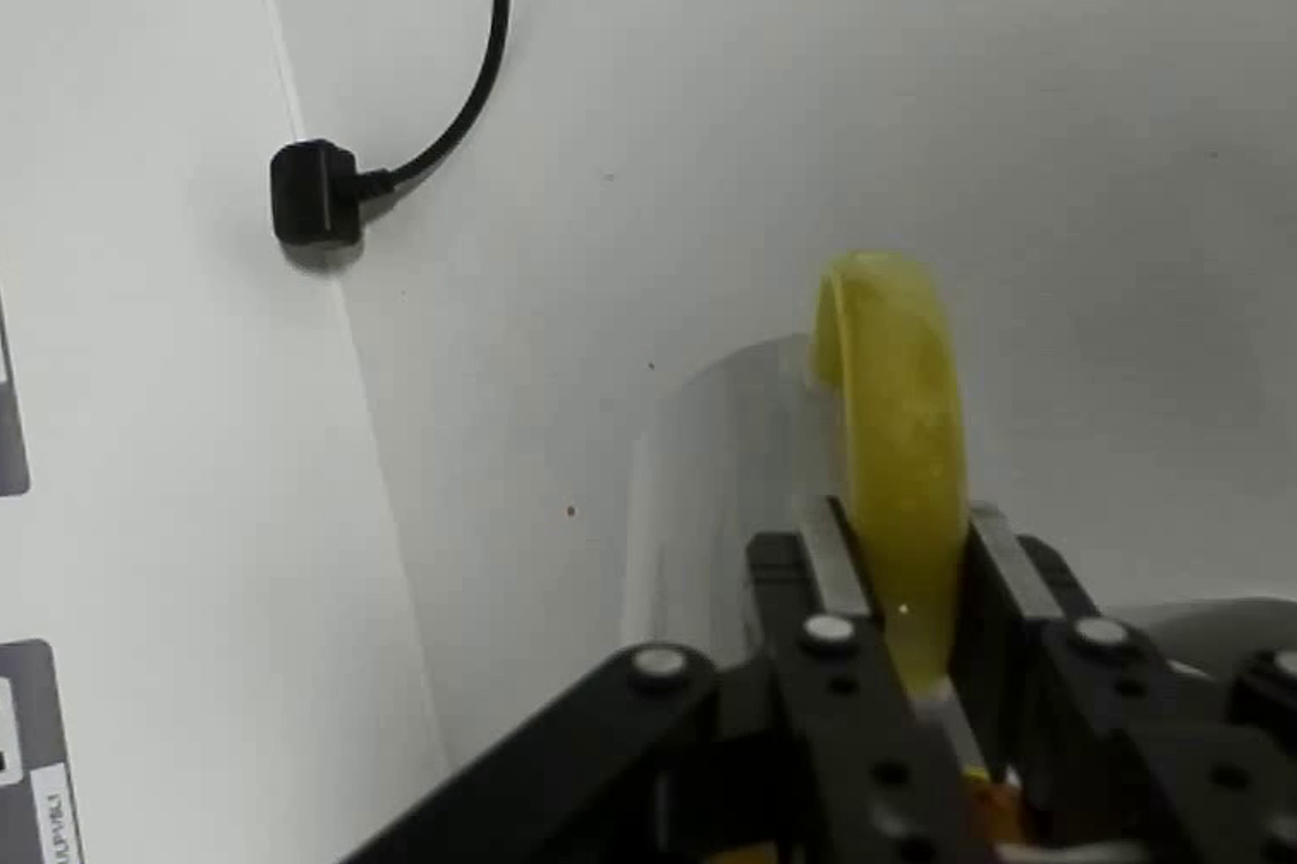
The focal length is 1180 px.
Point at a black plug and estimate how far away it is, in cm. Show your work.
Pixel: (318, 188)
Edge pixels: (325, 247), (334, 144)
Size in pixels = sqrt((334 - 325)^2 + (247 - 144)^2) = 103 px
Actual size: about 4.9 cm
Depth = focal length * actual size / size in pixels = 1180 * 4.9 / 103 = 56.1 cm
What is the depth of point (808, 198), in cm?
41.1
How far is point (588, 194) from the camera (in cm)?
48.7
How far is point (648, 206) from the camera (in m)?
0.46
